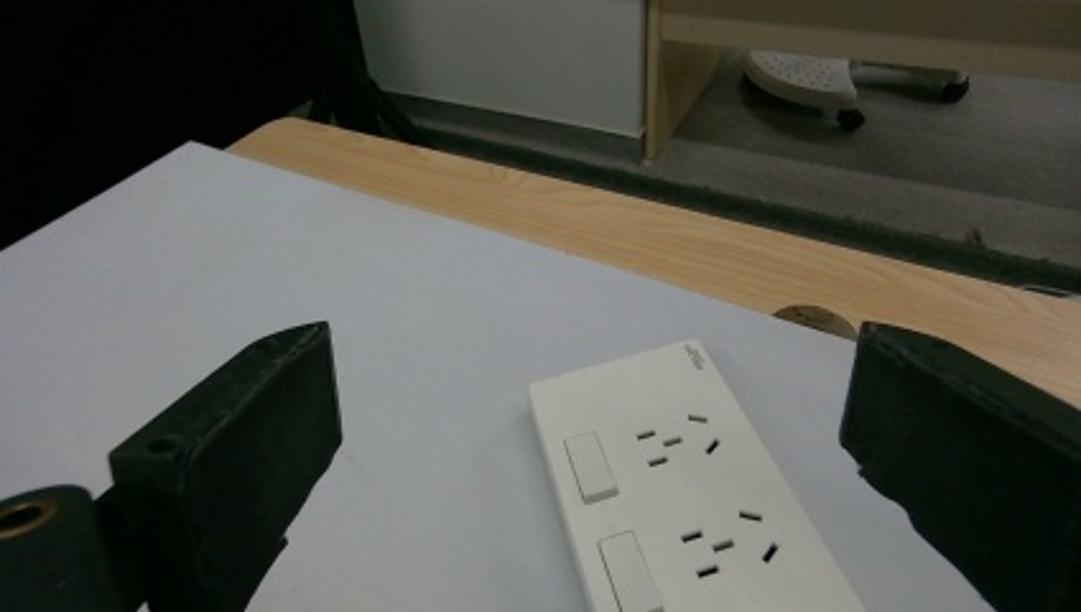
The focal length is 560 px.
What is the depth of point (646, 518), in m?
0.205
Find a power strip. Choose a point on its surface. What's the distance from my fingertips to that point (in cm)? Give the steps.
Where the fingertips would meet: pixel (583, 337), depth ≈ 11.2 cm
Power strip: pixel (692, 534), depth ≈ 19.9 cm
Forward = object depth - fingertip depth = 19.9 - 11.2 = 8.7 cm
Right of the fingertips ≈ 4.6 cm
Down from the fingertips ≈ 7.6 cm
Distance = sqrt(forward^2 + right^2 + down^2) = sqrt(8.7^2 + 4.6^2 + 7.6^2) = 12.4 cm
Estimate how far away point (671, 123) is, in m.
1.560
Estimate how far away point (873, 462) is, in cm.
8.6
